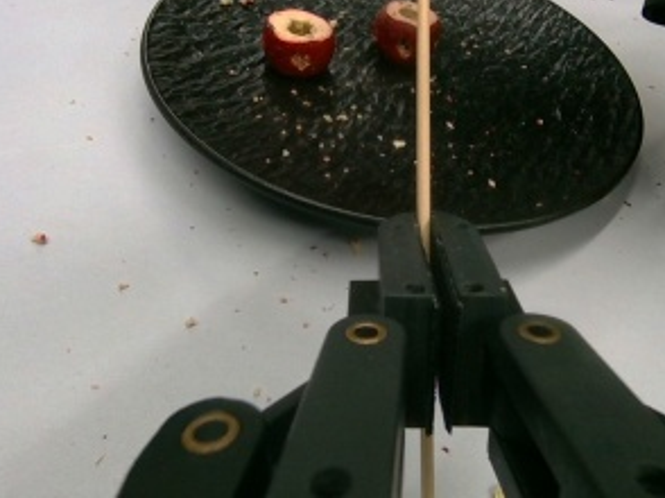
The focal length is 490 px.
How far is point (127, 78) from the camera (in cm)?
20.6
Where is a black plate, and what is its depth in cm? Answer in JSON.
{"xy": [534, 118], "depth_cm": 20.9}
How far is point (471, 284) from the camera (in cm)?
7.7
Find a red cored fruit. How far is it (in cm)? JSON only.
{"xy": [299, 32], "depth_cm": 20.7}
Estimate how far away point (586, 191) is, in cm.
16.8
